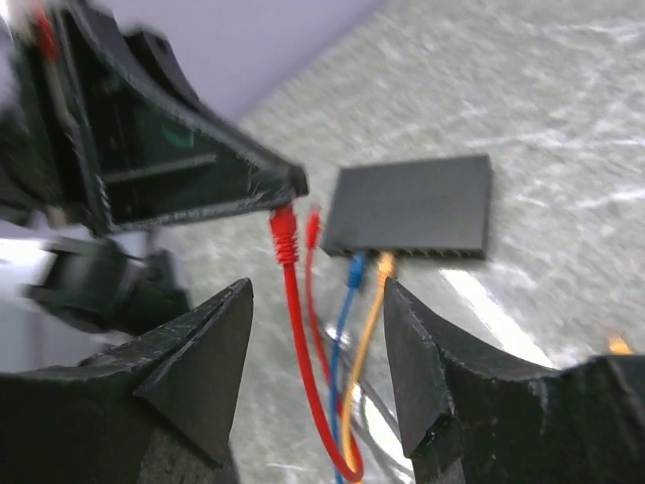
Q1. Is the point at (486, 418) less than 2 centimetres from the camera? Return a boolean.
A1. false

Q2. Depth check: is the point at (599, 175) in front of the point at (86, 135) from the camera's point of view? Return a boolean.
A2. false

Q3. For the point at (40, 125) and the point at (21, 265), whose distance to the camera is larger?
A3. That's the point at (21, 265).

Q4. How far does the point at (202, 206) lie from the point of view of this shot?
A4. About 17.4 centimetres.

